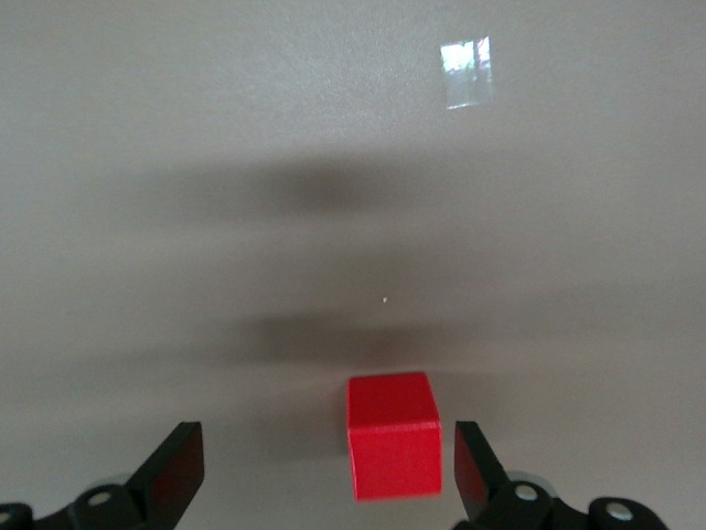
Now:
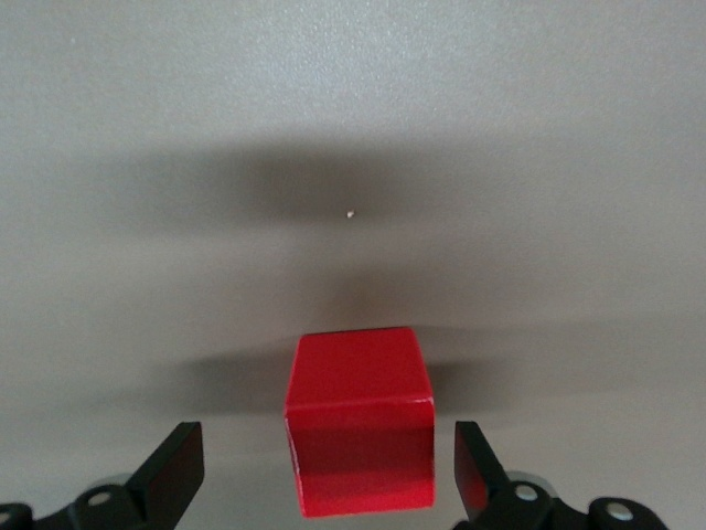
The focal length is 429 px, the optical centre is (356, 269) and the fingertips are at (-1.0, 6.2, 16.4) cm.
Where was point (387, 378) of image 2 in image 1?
[410, 410]
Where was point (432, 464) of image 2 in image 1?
[440, 466]
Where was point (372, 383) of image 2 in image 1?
[400, 413]
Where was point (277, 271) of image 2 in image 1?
[327, 327]
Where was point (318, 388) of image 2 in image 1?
[364, 415]
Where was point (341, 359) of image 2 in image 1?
[378, 396]
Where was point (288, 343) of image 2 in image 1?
[339, 383]
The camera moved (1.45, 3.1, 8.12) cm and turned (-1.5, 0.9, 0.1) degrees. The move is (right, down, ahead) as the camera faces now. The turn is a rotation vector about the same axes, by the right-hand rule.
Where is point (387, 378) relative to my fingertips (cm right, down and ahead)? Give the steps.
In image 1: (410, 410)
Lens distortion: small
Corrected for the turn = (410, 410) rotated by (1.5, -0.9, -0.1) degrees = (403, 397)
Parallax in y = 397 - 378 = 19 px
Pixels from centre = 397 - 269 = 128 px
Depth = (focal length * move down - pixels from centre * move ahead) / parallax = (429 * 3.1 - 128 * 8.12) / 19 = (1329.9 - 1039.36) / 19 = 290.54 / 19 = 15.3 cm
Right of the camera = (x - centre x) * depth / focal length = (387 - 356) * 15.3 / 429 = 1.1 cm
Down from the camera = (y - centre y) * depth / focal length = (378 - 269) * 15.3 / 429 = 3.9 cm
Offset = (right, down, depth) - fingertips = (1.1, 3.9, 15.3) - (-1.0, 6.2, 16.4) = (2.1, -2.3, -1.1) cm
Between the fingers? no
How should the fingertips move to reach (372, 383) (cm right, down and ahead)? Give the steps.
In image 1: (400, 413)
Lens distortion: small
Corrected for the turn = (400, 413) rotated by (1.5, -0.9, -0.1) degrees = (393, 400)
Parallax in x = 393 - 372 = 21 px
Pixels from centre = 393 - 356 = 37 px
Depth = (focal length * move right - pixels from centre * move ahead) / parallax = (429 * 1.45 - 37 * 8.12) / 21 = (622.05 - 300.44) / 21 = 321.61 / 21 = 15.3 cm
Right of the camera = (x - centre x) * depth / focal length = (372 - 356) * 15.3 / 429 = 0.6 cm
Down from the camera = (y - centre y) * depth / focal length = (383 - 269) * 15.3 / 429 = 4.1 cm
Offset = (right, down, depth) - fingertips = (0.6, 4.1, 15.3) - (-1.0, 6.2, 16.4) = (1.6, -2.1, -1.1) cm
Between the fingers? no
